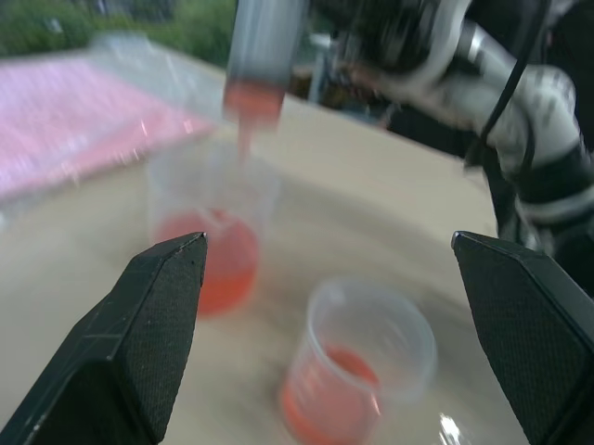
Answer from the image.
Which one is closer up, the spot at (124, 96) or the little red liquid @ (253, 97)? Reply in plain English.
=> Of the two, the spot at (124, 96) and the little red liquid @ (253, 97), the one nearest the camera is the little red liquid @ (253, 97).
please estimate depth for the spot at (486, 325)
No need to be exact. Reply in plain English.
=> The distance between the lens and the spot at (486, 325) is 8 cm.
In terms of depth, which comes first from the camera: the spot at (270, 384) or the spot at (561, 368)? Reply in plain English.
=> Between the spot at (270, 384) and the spot at (561, 368), the one that comes first in depth is the spot at (561, 368).
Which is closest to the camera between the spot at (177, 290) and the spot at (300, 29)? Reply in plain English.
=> Between the spot at (177, 290) and the spot at (300, 29), the one that comes first in depth is the spot at (177, 290).
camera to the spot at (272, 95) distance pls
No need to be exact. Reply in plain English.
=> The depth of the spot at (272, 95) is 21 cm.
